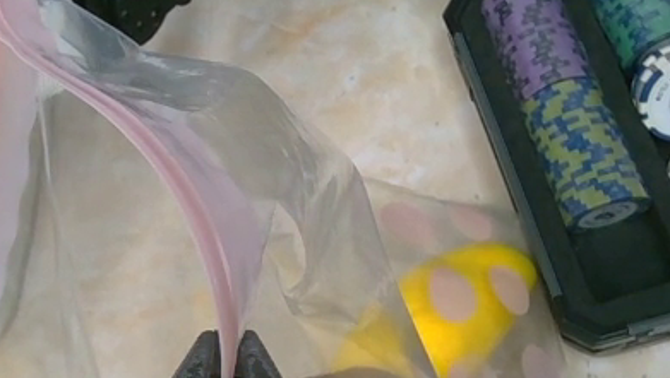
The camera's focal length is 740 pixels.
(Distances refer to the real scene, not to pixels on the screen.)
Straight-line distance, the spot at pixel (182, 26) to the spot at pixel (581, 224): 0.324 m.
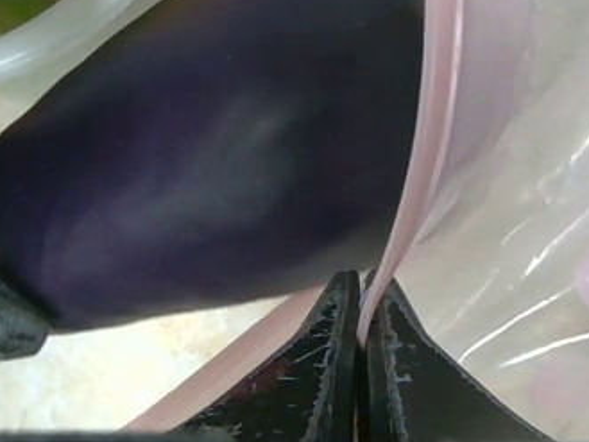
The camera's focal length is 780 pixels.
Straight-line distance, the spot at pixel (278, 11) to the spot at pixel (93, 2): 0.112 m.
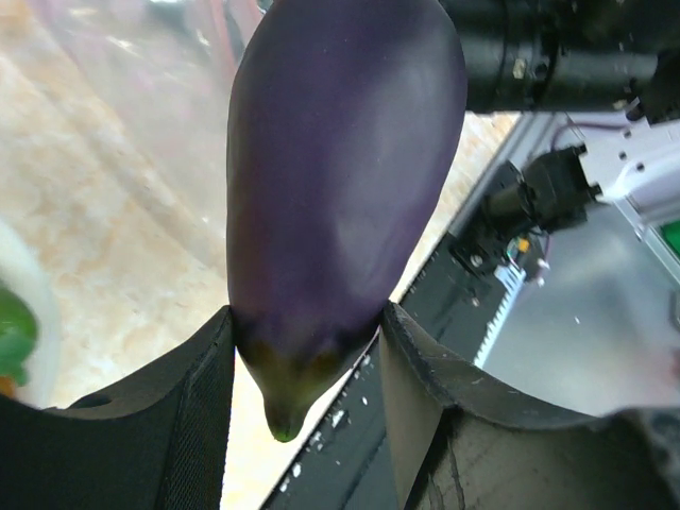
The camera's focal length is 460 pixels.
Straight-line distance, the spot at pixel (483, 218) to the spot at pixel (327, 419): 0.334 m.
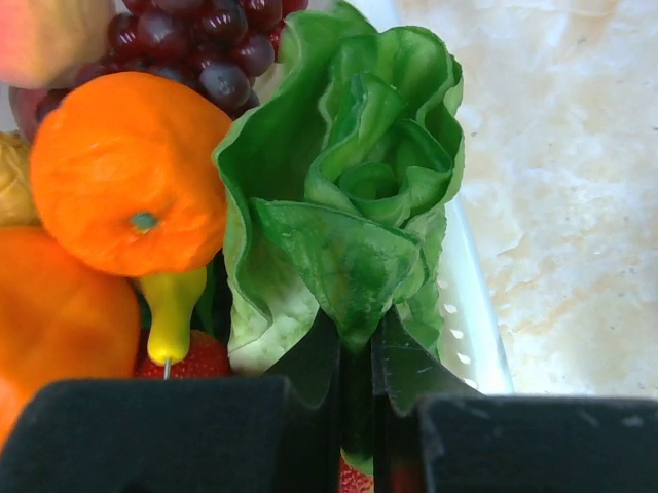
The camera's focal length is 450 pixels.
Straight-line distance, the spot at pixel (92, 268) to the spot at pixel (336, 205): 0.104 m.
